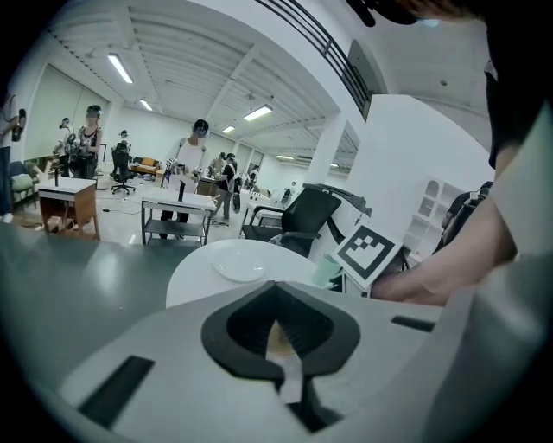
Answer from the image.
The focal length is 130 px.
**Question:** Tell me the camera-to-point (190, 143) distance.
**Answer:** about 1.28 m

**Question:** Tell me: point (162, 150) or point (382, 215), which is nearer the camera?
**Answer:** point (382, 215)

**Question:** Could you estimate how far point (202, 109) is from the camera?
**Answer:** about 3.18 m

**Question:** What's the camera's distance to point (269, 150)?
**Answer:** about 5.17 m

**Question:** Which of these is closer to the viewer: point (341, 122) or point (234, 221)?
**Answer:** point (341, 122)

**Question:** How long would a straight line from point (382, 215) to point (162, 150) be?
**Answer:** about 7.29 m

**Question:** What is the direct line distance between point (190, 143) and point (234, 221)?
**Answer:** about 2.04 m

